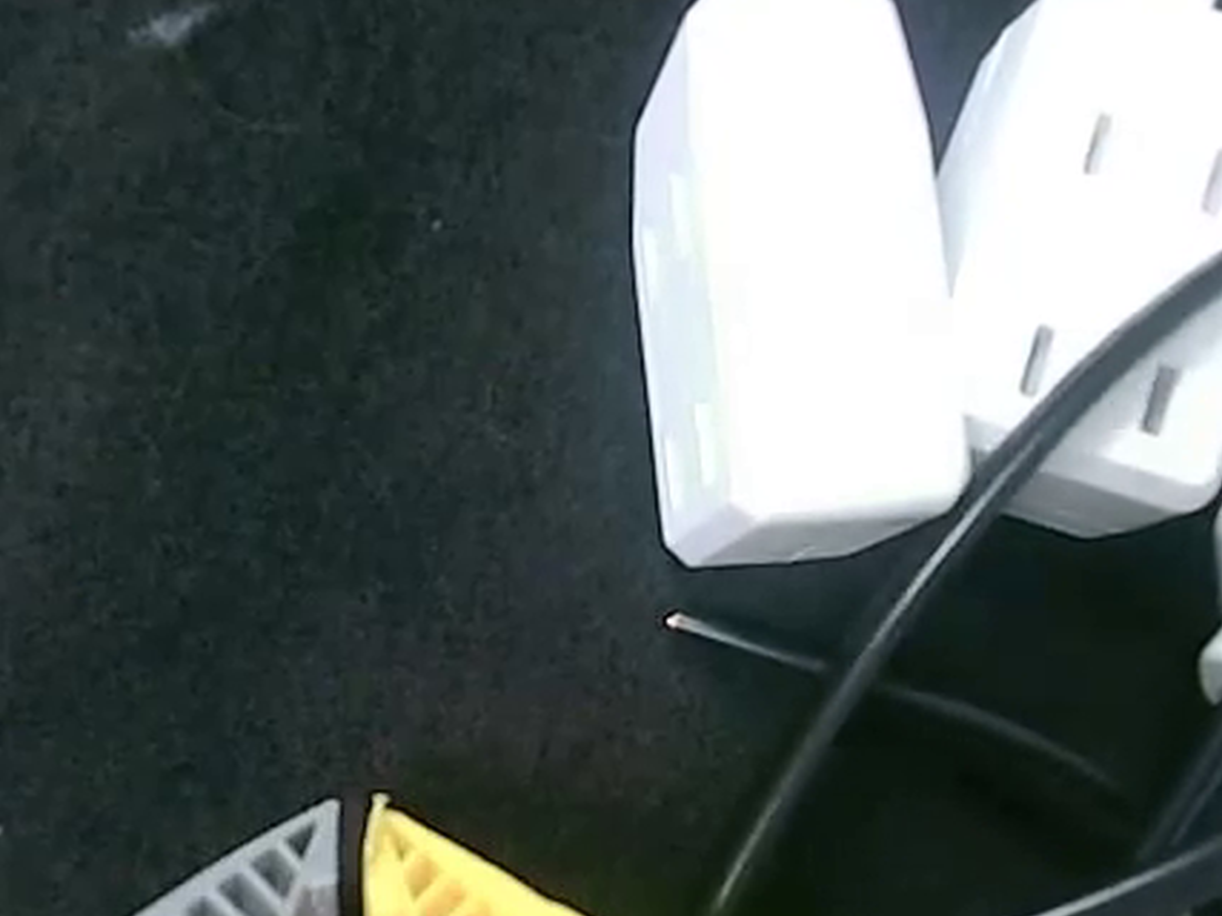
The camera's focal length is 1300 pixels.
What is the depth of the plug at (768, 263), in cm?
11.1
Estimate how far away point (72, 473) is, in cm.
12.8
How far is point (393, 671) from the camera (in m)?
0.13
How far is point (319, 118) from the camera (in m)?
0.13
